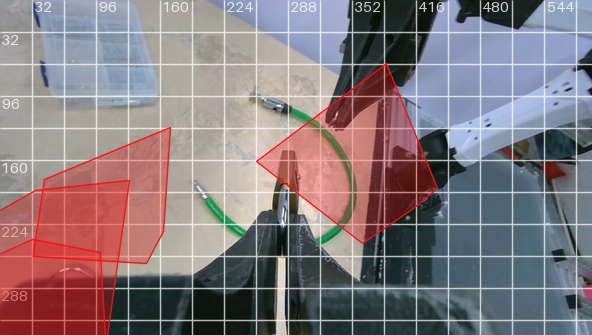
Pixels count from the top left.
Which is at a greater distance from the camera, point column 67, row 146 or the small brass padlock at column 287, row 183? point column 67, row 146
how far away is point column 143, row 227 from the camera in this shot 397 mm
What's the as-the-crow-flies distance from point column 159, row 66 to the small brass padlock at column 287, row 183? 503 mm
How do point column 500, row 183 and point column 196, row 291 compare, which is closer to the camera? point column 196, row 291
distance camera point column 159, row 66 538 mm
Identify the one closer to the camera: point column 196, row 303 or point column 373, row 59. point column 196, row 303
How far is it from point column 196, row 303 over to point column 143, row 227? 418 mm
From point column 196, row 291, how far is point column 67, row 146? 485 mm
